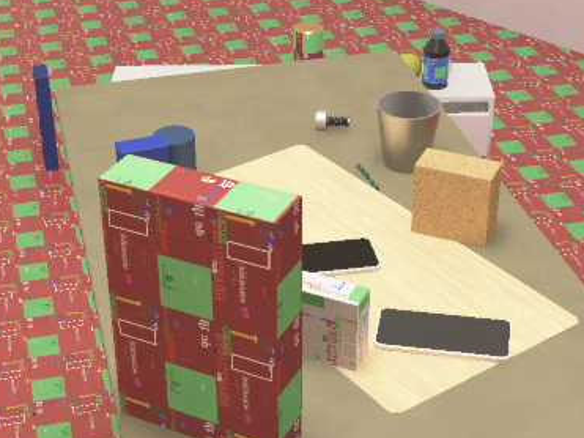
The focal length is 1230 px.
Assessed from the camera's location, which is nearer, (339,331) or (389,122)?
(339,331)

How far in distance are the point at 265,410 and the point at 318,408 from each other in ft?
0.393

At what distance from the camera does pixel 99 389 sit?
2782 millimetres

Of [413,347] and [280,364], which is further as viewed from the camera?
[413,347]

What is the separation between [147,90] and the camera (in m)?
1.951

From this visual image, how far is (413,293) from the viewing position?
1.472 meters

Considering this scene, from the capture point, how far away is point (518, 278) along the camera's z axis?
1.501 meters

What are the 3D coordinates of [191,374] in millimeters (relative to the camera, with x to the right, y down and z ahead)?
(-99, 153, 1211)

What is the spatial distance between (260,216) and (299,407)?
24.8cm

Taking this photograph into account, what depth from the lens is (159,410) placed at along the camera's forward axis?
1.259 meters

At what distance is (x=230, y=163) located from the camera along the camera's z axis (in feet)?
5.734

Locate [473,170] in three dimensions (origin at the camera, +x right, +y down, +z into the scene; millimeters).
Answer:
(223, -59, 1524)

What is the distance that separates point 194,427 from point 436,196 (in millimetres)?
475

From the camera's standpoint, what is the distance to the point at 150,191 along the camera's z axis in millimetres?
1119

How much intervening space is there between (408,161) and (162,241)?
2.092 ft

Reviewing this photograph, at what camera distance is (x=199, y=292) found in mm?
1152
